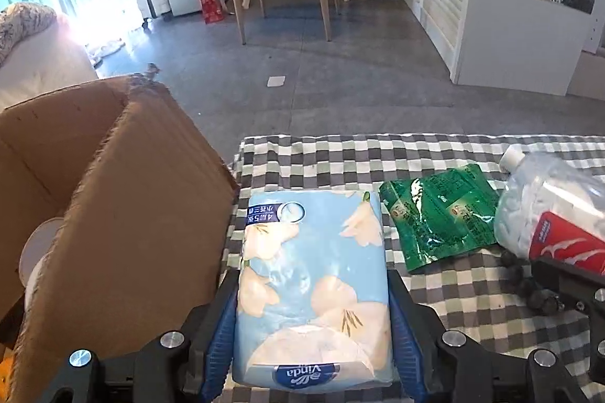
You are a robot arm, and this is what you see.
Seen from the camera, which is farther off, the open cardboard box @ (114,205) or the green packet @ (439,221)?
The green packet, by depth.

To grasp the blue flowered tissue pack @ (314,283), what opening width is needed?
About 0.049 meters, judging by the image.

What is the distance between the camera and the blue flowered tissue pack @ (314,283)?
It's 0.102 meters away.

